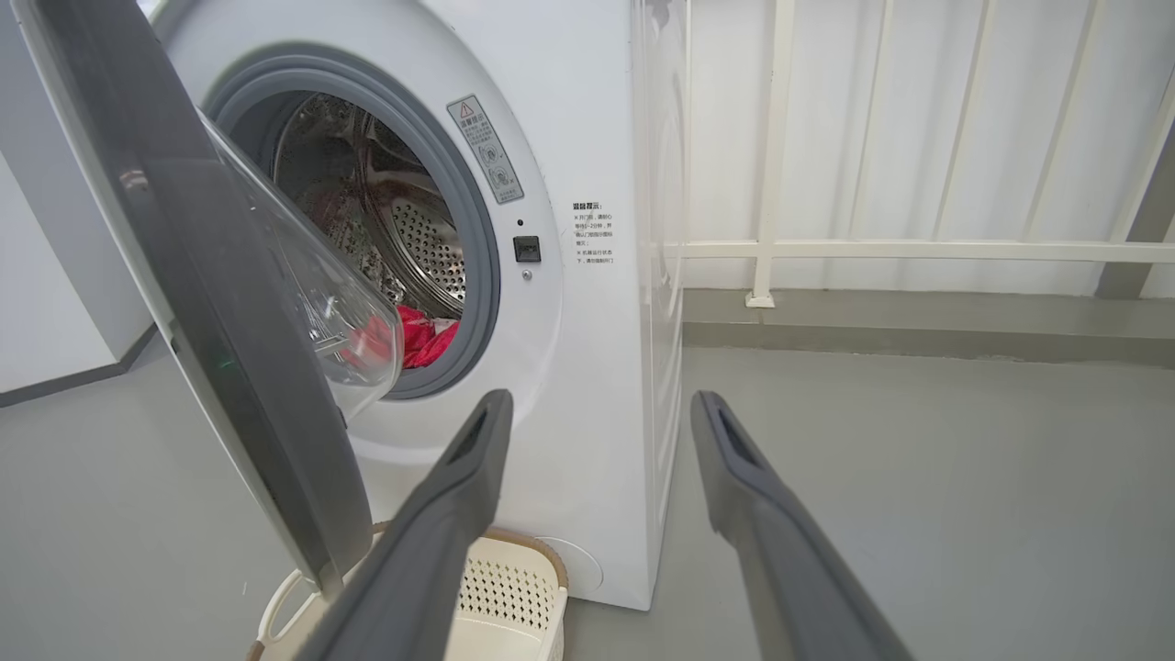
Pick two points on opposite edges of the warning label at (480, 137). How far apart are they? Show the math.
Physical size ≈ 8.1 cm
Edge pixels: (460, 100), (514, 199)
Size in pixels = √((514 − 460)² + (199 − 100)²) = 113 px
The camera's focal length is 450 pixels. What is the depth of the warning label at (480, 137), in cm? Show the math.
Depth = focal length × physical size / size in pixels = 450 × 8.1 / 113 = 32.3 cm
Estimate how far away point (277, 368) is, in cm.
18.0
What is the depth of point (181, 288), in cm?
16.0
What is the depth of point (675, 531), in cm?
62.4
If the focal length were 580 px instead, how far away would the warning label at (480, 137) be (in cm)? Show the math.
Depth = focal length × physical size / size in pixels = 580 × 8.1 / 113 = 41.6 cm
